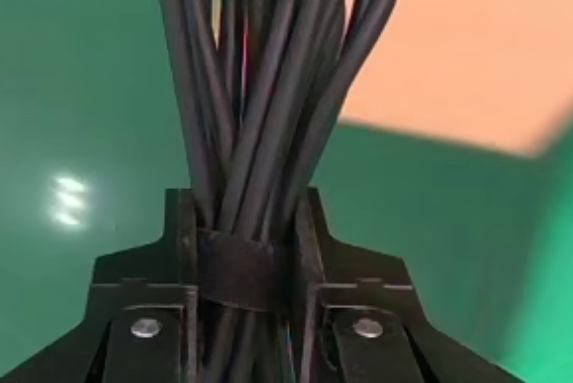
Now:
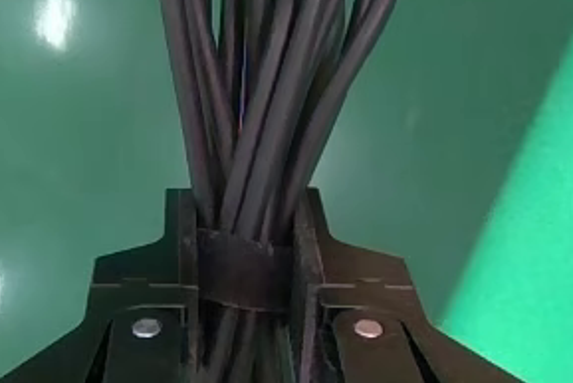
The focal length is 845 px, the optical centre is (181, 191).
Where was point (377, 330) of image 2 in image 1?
on the gripper
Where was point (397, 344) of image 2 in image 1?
on the gripper
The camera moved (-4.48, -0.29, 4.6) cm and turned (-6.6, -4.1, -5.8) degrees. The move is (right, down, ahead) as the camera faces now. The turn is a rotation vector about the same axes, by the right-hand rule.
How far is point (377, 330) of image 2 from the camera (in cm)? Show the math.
In image 1: it moves with the camera, so can't triangulate
Estimated depth: about 11.9 cm
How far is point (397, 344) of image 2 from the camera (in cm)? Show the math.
In image 1: it moves with the camera, so can't triangulate
Estimated depth: about 11.5 cm
